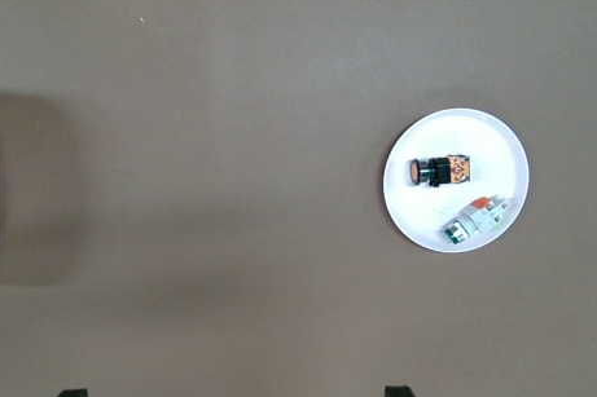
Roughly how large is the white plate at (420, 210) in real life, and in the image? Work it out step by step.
True span ≈ 18.6 cm
Opposite edges: (383, 180), (529, 180)
Span in the image = 529 - 383 = 146 px
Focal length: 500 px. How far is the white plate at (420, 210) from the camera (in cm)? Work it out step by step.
Distance from the camera = focal length * true span / span in the image = 500 * 18.6 / 146 = 63.7 cm
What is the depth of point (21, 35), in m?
0.632
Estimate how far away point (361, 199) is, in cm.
65.9
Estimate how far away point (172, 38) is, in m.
0.629
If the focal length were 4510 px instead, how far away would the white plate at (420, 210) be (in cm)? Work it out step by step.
Distance from the camera = focal length * true span / span in the image = 4510 * 18.6 / 146 = 574.6 cm
